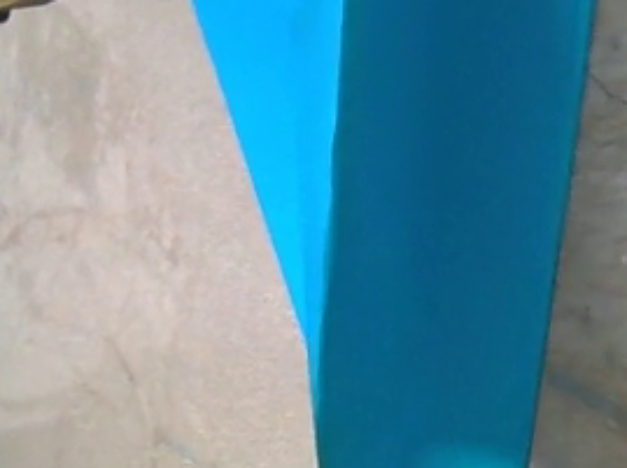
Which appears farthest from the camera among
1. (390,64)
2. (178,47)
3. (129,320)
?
(129,320)

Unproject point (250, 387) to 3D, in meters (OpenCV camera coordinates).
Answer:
(-0.011, 0.026, 0.159)

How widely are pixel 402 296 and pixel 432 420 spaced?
14 mm

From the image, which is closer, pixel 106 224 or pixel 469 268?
pixel 469 268

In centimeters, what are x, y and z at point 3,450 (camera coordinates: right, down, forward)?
(-10.9, 7.6, 33.1)

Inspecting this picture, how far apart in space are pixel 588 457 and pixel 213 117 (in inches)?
3.62

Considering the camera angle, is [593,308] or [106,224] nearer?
[593,308]

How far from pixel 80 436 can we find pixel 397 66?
0.622 ft

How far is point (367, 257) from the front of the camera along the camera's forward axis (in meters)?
0.091

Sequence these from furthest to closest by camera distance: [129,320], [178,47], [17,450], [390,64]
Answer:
1. [17,450]
2. [129,320]
3. [178,47]
4. [390,64]

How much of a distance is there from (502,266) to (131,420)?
0.462ft

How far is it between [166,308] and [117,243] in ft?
0.092

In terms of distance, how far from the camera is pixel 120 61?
0.642ft

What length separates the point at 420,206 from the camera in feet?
0.293

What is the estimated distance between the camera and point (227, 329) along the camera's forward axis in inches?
6.50

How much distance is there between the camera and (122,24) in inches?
7.62

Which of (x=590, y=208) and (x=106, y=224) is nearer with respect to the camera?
(x=590, y=208)

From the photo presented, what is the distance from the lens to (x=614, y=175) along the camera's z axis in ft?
0.287

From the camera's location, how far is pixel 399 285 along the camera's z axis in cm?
9.2

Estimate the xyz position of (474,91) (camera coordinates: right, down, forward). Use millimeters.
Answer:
(15, -14, 86)

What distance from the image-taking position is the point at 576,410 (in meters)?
0.095

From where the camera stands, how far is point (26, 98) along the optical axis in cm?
26.0
